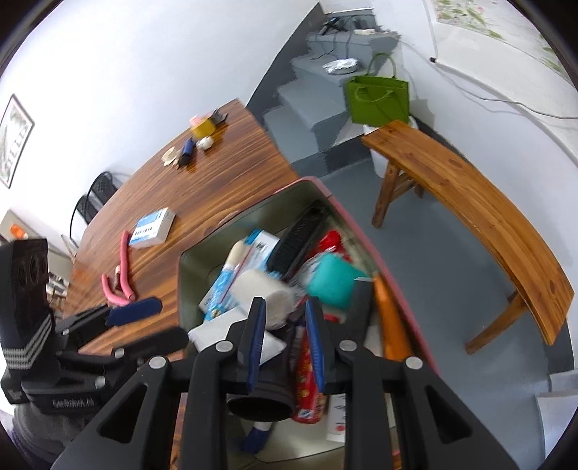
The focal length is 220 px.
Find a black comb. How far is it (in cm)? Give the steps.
Location: (292, 248)
Edges: (287, 231), (311, 248)
Apparent size = √((311 - 287)² + (248 - 231)²) = 29 px
True size ≈ 2.8 cm
Distance from the camera = focal length · true size / apparent size = 220 · 2.8 / 29 = 21.2 cm
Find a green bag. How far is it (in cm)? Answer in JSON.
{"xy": [386, 95], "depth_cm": 68.0}
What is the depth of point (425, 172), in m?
0.578
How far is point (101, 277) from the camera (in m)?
0.437
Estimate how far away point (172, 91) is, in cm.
131.4
